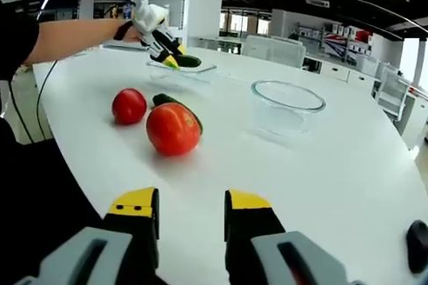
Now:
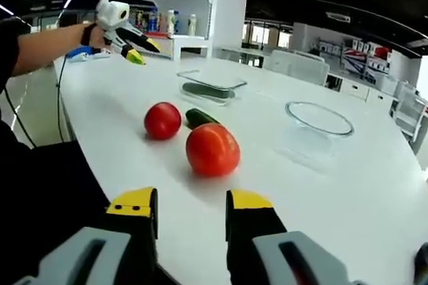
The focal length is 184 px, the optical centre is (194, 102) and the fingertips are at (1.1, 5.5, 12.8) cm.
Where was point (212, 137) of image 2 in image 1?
[169, 115]
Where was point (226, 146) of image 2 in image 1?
[183, 123]
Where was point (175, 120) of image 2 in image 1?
[140, 104]
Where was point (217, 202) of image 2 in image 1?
[180, 183]
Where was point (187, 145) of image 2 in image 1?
[147, 125]
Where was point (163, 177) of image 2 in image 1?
[129, 160]
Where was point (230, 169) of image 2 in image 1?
[190, 146]
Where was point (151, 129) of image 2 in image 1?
[118, 114]
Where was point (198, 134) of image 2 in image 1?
[157, 113]
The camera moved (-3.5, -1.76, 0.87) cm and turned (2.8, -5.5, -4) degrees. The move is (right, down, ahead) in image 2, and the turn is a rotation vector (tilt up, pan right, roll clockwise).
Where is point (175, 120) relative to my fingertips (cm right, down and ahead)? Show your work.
In image 1: (140, 104)
Lens distortion: too large to triangulate
Depth by eye: about 33.1 cm
Right of the camera = (x - centre x) * depth / focal length = (175 - 194) * 33.1 / 184 = -3.4 cm
Down from the camera = (y - centre y) * depth / focal length = (120 - 102) * 33.1 / 184 = 3.2 cm
From the fingertips = (right, down, depth) - fingertips = (-3.4, 3.2, 33.1) - (1.1, 5.5, 12.8) = (-4.5, -2.3, 20.3) cm
Between the fingers? no
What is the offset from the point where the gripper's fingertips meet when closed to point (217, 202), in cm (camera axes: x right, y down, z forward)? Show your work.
In image 1: (180, 183)
Lens distortion: too large to triangulate
Depth by eye: about 21.1 cm
Right of the camera: about 2.9 cm
Down from the camera: about 13.1 cm
From the fingertips = (right, down, depth) - fingertips = (2.9, 13.1, 21.1) - (1.1, 5.5, 12.8) = (1.8, 7.6, 8.3) cm
Between the fingers? no
